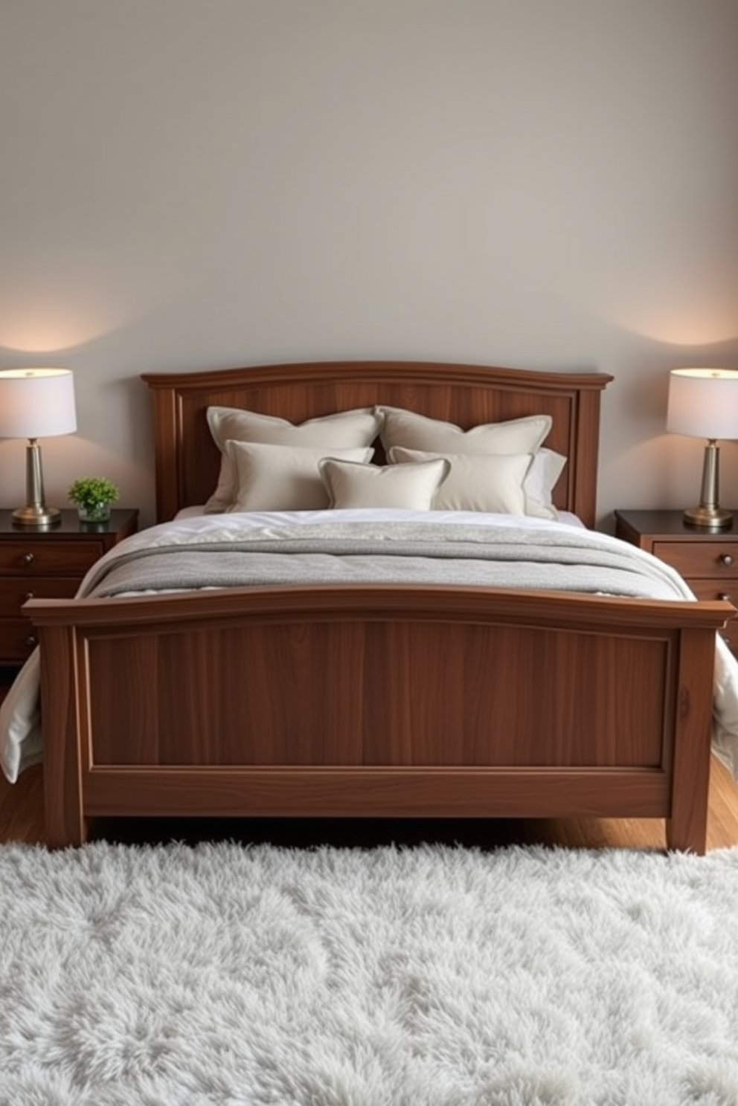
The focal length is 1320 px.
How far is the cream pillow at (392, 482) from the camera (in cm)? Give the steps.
Endpoints: (320, 472), (447, 472)
Real size ≈ 39.3 cm
Size in the image = 447 - 320 = 127 px
Distance = focal length × real size / size in the image = 1320 × 39.3 / 127 = 408.5 cm
